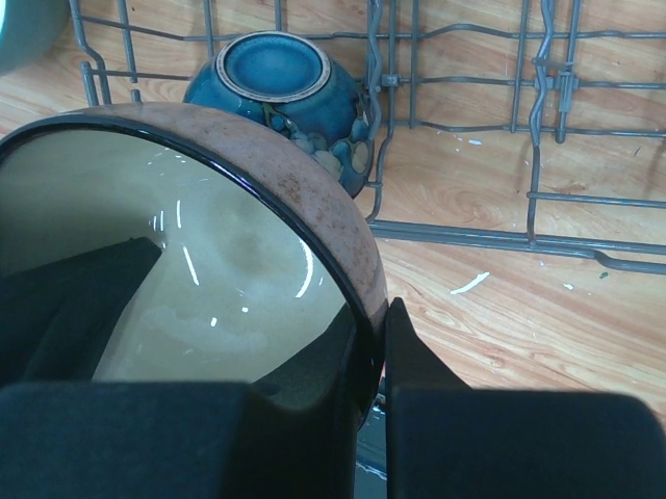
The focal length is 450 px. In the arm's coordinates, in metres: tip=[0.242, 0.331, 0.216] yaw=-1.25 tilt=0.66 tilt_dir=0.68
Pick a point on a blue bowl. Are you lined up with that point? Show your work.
Blue bowl: at (271, 80)
Spot straight below the gripper: (455, 207)
Offset right in the picture ≈ -0.088 m
Offset up in the picture ≈ 0.082 m
Picture right, in the arm's axes = (cos(yaw), sin(yaw)) = (cos(-1.25), sin(-1.25)) = (0.315, -0.949)
Picture up, in the arm's axes = (-sin(yaw), cos(yaw)) = (0.949, 0.315)
Move = offset right × picture right + offset up × picture up = -0.088 × (0.315, -0.949) + 0.082 × (0.949, 0.315) = (0.050, 0.109) m
Goal = tip + move = (0.242, 0.331) + (0.050, 0.109) = (0.292, 0.440) m
Distance to move = √(0.050² + 0.109²) = 0.120 m
Lined up (within 0.02 m)? 0.120 ≥ 0.02, so no
